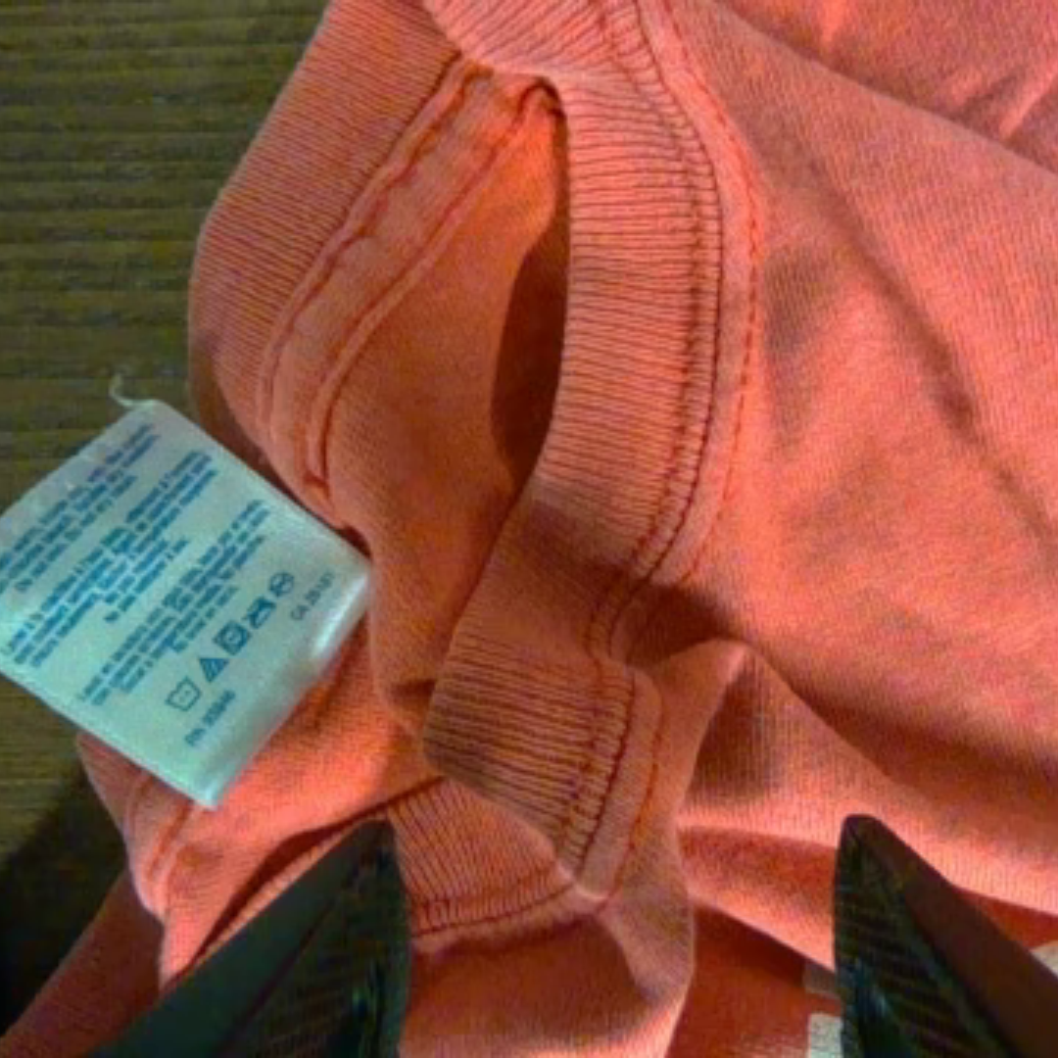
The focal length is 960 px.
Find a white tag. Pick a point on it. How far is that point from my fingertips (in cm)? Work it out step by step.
Where the fingertips would meet: at (617, 868), depth ≈ 9.5 cm
White tag: at (157, 592), depth ≈ 10.1 cm
Ahead = object depth - fingertip depth = 10.1 - 9.5 = 0.6 cm
Right of the fingertips ≈ -4.9 cm
Down from the fingertips ≈ -2.7 cm
Straight-line distance = √(ahead² + right² + down²) = √(0.6² + (-4.9)² + (-2.7)²) = 5.6 cm
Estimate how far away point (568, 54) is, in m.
0.106
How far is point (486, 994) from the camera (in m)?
0.106
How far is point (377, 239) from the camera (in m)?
0.106
